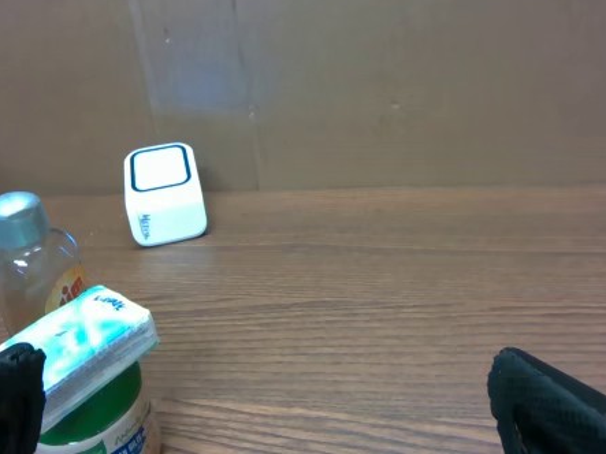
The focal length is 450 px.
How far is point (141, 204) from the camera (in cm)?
51.5
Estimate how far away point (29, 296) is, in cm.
26.9
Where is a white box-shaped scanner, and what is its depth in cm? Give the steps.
Position in the image: (164, 203)
Edge pixels: (124, 201), (199, 186)
Size in the image = sqrt((199 - 124)^2 + (201 - 186)^2) = 76 px
Actual size ≈ 8.9 cm
Depth = focal length * actual size / size in the image = 450 * 8.9 / 76 = 52.7 cm
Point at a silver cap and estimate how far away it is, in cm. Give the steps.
Position in the image: (15, 216)
Edge pixels: (6, 193), (26, 245)
Size in the image = sqrt((26 - 6)^2 + (245 - 193)^2) = 56 px
Actual size ≈ 3.4 cm
Depth = focal length * actual size / size in the image = 450 * 3.4 / 56 = 27.3 cm
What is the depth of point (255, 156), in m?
0.644
